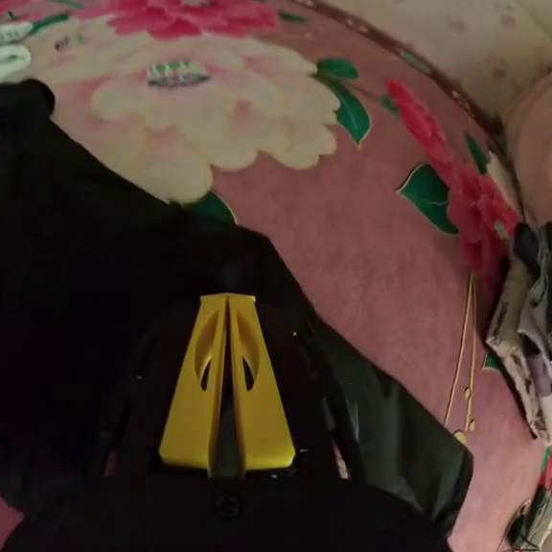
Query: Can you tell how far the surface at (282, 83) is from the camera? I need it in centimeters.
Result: Close to 51.5 cm.
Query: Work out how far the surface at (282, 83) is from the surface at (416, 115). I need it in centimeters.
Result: They're about 48.0 cm apart.
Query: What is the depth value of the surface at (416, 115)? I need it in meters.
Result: Looks like 0.721 m.
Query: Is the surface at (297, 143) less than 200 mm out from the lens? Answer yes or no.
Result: no
